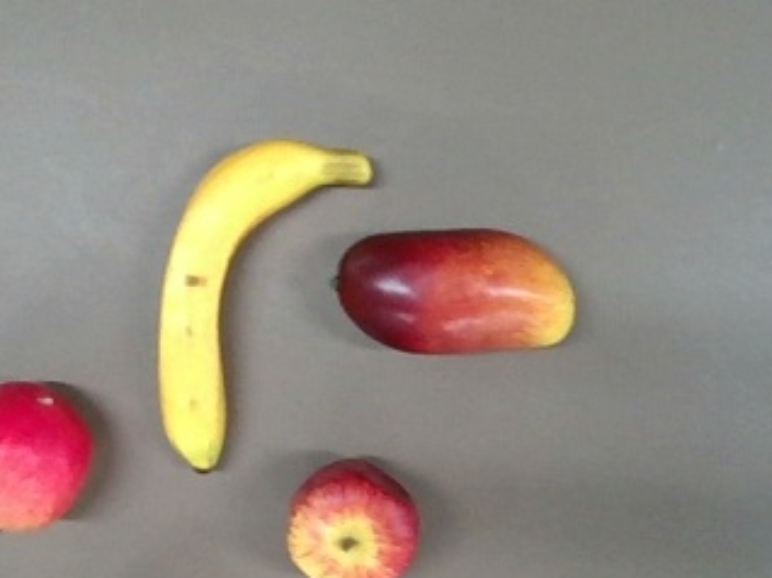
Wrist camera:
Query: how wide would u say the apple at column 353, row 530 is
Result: 0.068 m
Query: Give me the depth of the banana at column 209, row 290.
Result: 0.496 m
